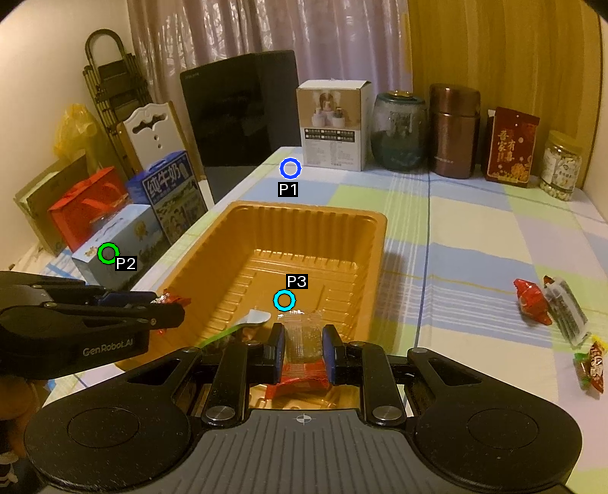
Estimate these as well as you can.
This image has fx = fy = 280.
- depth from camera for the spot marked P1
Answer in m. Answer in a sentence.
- Along the camera's viewing axis, the spot marked P1 is 0.613m out.
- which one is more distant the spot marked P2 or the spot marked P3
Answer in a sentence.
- Between the spot marked P2 and the spot marked P3, the greater distance from the camera belongs to the spot marked P2.
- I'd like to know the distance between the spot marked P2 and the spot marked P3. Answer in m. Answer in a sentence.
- Taking depth into account, the spot marked P2 and the spot marked P3 are 0.590m apart.
